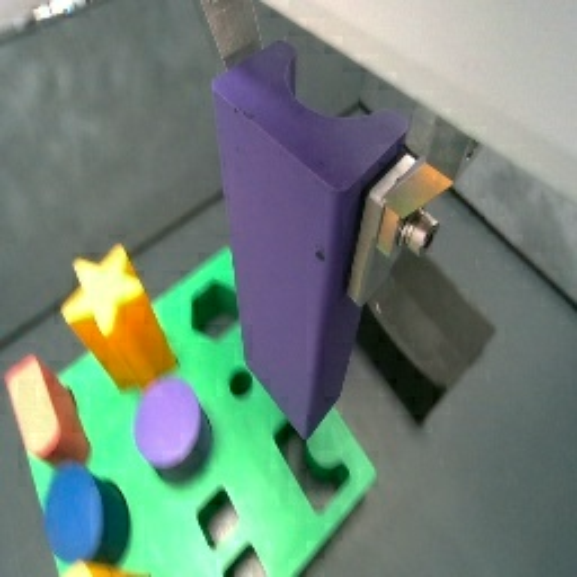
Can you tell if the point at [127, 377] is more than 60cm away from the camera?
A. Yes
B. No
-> B
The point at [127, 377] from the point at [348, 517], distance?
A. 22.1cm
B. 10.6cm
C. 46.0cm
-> A
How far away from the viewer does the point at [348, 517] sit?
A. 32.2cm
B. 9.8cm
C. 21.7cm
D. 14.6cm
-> A
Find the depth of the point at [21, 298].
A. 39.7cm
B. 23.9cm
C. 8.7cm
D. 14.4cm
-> A
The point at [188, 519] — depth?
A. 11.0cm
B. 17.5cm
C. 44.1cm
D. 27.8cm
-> D
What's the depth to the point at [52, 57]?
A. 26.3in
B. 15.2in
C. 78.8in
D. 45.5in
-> B
